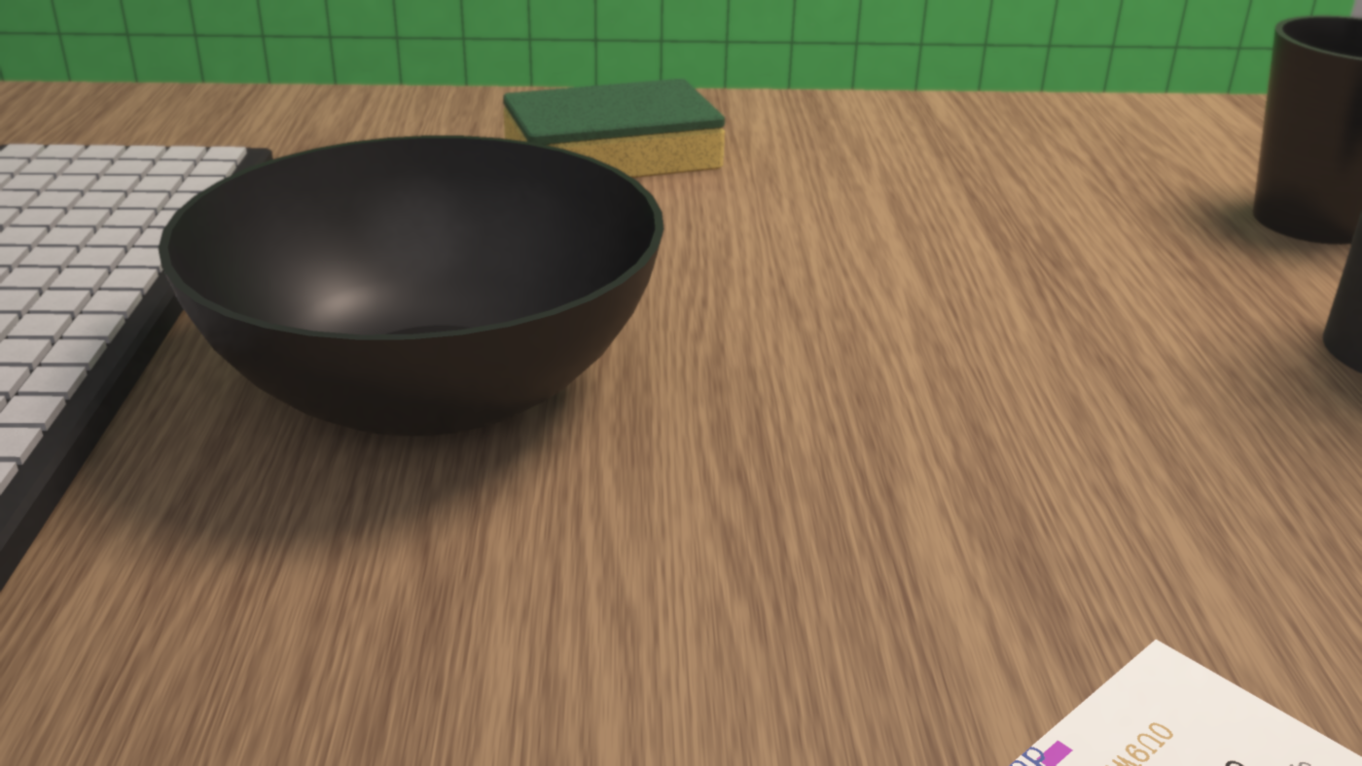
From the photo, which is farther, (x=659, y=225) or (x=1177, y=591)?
(x=659, y=225)

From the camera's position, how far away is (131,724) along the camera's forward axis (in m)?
0.32

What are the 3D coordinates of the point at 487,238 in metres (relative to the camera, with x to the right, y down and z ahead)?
(-0.077, -0.057, 0.513)

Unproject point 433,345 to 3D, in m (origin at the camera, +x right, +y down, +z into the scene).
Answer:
(-0.071, -0.011, 0.372)

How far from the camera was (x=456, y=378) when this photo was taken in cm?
38.3

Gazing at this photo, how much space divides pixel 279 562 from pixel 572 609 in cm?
8.9

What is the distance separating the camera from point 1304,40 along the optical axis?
23.65 inches

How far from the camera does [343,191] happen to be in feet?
1.64

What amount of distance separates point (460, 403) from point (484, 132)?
330mm

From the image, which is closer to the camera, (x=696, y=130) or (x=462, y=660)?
(x=462, y=660)

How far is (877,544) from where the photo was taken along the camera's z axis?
15.48 inches

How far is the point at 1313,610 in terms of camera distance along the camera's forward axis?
371mm

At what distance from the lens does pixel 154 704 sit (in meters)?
0.33

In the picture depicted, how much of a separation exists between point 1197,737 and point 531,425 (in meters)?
0.23

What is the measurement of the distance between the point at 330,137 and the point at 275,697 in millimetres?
413

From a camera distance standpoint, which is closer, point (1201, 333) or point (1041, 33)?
point (1201, 333)

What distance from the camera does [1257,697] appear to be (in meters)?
0.34
